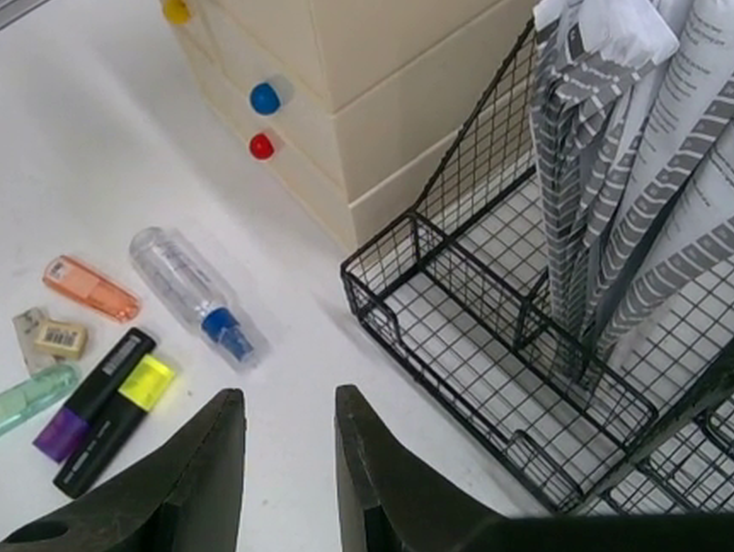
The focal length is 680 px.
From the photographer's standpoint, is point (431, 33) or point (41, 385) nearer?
point (431, 33)

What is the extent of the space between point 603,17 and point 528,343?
23.5 centimetres

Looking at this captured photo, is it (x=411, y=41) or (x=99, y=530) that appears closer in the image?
(x=99, y=530)

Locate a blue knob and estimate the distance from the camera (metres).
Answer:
(264, 97), 0.406 metres

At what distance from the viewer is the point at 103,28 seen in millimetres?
644

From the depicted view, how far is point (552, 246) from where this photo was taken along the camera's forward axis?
329mm

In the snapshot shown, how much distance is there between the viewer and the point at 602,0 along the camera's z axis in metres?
0.248

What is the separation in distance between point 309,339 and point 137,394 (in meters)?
0.122

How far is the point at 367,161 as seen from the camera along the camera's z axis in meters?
0.396

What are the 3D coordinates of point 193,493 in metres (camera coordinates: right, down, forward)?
(-0.023, 0.029, 0.086)

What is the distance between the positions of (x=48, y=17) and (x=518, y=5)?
1.645 feet

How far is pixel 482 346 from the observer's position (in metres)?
0.445

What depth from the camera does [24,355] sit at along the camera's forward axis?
46.6 centimetres

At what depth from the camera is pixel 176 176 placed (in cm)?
54.5

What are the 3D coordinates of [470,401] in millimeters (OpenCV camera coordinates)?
(65, 80, 429)

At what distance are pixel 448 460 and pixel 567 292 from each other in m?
0.134

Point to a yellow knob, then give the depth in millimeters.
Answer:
[176,9], 447 millimeters

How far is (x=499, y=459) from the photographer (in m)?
0.408

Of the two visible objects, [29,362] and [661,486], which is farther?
[29,362]
